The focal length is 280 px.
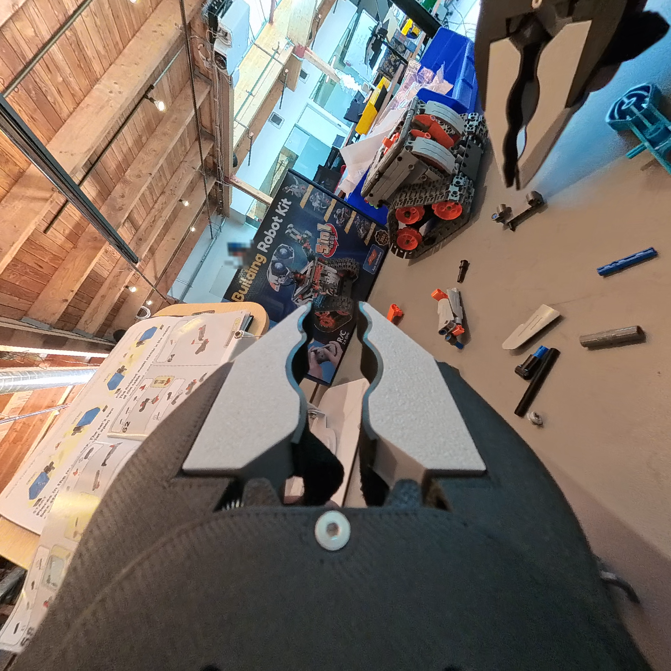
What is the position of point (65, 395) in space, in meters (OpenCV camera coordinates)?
(-4.274, 0.943, 4.457)

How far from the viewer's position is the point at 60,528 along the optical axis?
0.270 metres

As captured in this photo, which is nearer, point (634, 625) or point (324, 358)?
point (634, 625)

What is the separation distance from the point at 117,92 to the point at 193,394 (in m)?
4.669

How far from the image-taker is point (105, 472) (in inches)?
11.04

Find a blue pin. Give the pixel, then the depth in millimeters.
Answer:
(495, 217), 264 millimeters

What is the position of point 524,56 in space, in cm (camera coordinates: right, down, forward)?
(13.1, -19.3, 19.4)

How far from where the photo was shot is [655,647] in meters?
0.099

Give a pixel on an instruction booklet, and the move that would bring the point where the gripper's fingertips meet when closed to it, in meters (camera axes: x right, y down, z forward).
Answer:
(145, 363), offset (-0.267, 0.054, 0.244)

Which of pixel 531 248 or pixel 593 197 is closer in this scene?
pixel 593 197

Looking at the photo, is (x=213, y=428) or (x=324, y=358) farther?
(x=324, y=358)

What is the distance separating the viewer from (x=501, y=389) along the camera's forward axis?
198 millimetres

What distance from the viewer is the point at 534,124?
207 mm

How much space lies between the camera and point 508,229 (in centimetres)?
26.4

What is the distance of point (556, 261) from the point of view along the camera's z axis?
20.4 cm

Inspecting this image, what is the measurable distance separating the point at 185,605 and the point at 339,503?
304mm

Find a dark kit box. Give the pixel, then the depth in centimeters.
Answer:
(308,276), 49.3 centimeters

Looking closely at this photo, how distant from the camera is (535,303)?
203 mm

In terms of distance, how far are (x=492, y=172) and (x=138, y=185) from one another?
534.1 centimetres

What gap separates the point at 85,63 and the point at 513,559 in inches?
183.76
